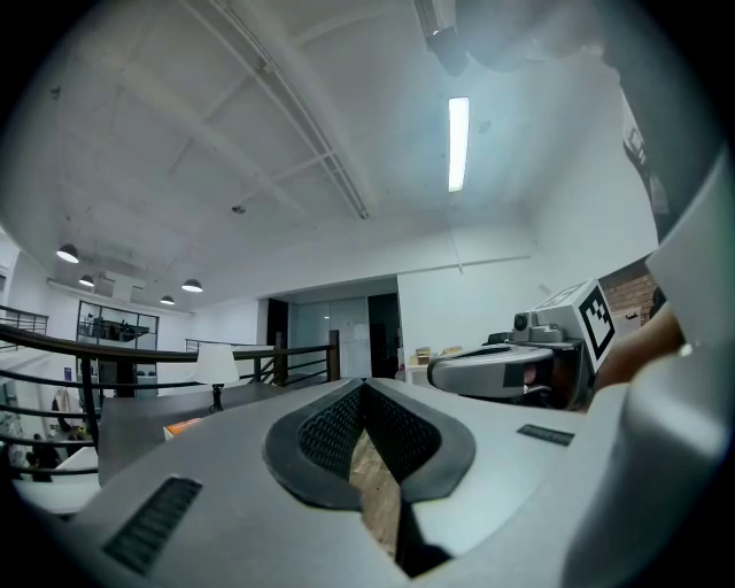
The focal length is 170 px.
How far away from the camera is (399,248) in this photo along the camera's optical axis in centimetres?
306.6

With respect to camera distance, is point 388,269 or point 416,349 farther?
point 388,269

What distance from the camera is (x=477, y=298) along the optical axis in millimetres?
2504

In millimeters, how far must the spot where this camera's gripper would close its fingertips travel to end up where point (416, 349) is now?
2714

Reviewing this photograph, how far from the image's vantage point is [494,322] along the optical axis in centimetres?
234.4

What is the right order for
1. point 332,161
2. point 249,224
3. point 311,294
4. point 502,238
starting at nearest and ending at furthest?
point 332,161
point 502,238
point 249,224
point 311,294

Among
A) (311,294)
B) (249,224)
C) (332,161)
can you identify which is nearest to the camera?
(332,161)

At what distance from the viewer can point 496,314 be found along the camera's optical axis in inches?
92.74

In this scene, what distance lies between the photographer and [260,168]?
7.083 ft

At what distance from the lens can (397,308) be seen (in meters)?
4.961

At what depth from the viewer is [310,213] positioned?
3.355 metres

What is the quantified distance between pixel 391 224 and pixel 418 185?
0.886m

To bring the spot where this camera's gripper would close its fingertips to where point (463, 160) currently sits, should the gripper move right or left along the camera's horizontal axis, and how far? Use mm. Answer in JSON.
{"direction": "right", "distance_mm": 1118}

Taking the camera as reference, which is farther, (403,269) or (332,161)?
(403,269)

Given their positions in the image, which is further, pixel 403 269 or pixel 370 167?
pixel 403 269

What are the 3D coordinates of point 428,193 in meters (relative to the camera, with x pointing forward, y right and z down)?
(2.804, 1.175, -1.840)

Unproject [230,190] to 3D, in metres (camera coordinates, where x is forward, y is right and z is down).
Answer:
(2.391, -2.417, -1.882)

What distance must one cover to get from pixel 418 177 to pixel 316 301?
184.31 inches

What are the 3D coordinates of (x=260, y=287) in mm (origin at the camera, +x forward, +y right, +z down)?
(3987, -2619, -164)

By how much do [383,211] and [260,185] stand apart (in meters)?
2.334

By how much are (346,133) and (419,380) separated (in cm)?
332.3

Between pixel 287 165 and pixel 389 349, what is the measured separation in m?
4.809

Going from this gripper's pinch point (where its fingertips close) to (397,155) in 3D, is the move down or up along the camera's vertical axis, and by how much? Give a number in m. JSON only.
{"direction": "up", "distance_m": 2.070}

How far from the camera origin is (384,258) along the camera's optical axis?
311.2 centimetres

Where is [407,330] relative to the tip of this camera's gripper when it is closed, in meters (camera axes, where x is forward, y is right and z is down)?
(2.635, 0.684, 0.533)

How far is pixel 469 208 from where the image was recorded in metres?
2.817

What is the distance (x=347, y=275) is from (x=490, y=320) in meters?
2.608
